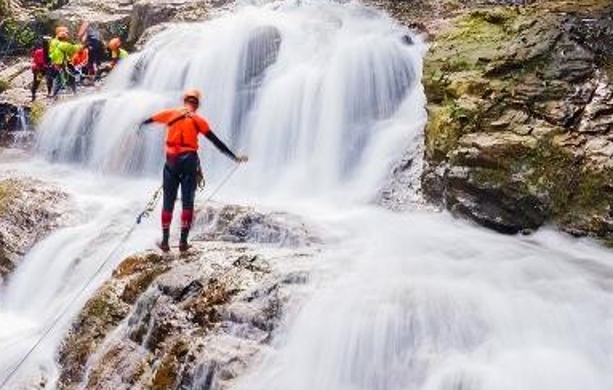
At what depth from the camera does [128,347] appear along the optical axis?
202 inches

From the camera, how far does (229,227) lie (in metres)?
7.13

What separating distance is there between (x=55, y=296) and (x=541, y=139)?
5.60 m

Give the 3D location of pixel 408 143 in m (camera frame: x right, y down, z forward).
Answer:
(1.43, -0.69, 8.68)

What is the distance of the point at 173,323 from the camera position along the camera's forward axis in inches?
198

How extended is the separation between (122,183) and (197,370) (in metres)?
6.22

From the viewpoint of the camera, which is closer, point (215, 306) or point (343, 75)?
point (215, 306)

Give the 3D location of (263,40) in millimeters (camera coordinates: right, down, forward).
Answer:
(-793, -2853, 12170)

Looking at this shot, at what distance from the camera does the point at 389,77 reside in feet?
33.0

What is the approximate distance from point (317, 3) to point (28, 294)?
9.58 meters

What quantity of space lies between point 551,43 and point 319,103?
3.81 meters

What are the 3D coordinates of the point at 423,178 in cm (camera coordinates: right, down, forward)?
(147, -19, 776)

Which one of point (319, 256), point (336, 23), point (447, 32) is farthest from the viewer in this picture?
point (336, 23)

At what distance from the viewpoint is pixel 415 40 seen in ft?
35.9

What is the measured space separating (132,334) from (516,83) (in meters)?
5.06

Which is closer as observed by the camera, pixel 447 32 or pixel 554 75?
pixel 554 75

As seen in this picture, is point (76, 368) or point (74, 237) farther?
point (74, 237)

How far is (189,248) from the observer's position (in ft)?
21.2

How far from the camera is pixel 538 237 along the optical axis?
6297 millimetres

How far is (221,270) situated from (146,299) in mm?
707

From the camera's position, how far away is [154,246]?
7.10 metres

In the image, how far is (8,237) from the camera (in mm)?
7904

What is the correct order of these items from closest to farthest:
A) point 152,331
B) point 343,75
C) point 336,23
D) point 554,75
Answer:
1. point 152,331
2. point 554,75
3. point 343,75
4. point 336,23
